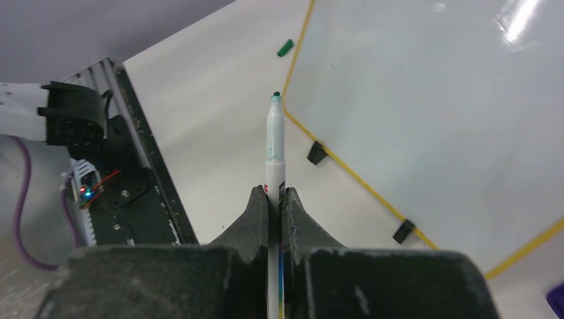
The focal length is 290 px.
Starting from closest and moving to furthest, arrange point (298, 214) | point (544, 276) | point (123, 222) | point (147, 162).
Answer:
point (298, 214)
point (544, 276)
point (123, 222)
point (147, 162)

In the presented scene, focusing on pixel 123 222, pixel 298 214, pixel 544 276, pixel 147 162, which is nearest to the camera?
pixel 298 214

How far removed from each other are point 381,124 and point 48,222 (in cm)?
53.8

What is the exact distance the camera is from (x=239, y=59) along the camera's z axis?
573 mm

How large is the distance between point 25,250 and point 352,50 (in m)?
0.573

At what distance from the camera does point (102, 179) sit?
46.9cm

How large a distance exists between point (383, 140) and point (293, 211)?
0.847 feet

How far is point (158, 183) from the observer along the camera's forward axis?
1.521 ft

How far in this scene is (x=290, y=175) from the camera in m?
0.423

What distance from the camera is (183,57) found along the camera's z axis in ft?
2.011

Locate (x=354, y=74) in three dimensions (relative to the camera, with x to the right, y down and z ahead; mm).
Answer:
(89, -103, 345)

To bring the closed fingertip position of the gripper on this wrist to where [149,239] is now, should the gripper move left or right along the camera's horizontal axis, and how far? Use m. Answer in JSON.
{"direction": "left", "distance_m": 0.187}

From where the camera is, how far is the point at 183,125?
0.516m

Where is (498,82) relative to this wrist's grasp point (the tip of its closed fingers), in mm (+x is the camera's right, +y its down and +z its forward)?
(184, -82, 89)

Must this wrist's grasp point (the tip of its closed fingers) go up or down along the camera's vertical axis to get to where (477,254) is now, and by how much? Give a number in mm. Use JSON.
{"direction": "down", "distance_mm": 76}

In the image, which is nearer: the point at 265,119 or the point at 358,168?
the point at 358,168

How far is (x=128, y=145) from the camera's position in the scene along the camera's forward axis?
50.3cm

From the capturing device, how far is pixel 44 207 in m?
0.488

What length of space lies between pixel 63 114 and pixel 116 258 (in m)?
0.429

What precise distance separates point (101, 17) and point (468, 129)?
71.1 cm

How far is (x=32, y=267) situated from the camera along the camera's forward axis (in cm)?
43.4

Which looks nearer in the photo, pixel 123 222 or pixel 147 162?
pixel 123 222

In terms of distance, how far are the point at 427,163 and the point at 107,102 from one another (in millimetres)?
548

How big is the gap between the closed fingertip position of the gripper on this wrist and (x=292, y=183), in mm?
268

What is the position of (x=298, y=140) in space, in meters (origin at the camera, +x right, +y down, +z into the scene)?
(0.029, -0.031, 0.449)

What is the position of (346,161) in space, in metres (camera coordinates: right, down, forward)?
(0.088, 0.002, 0.382)
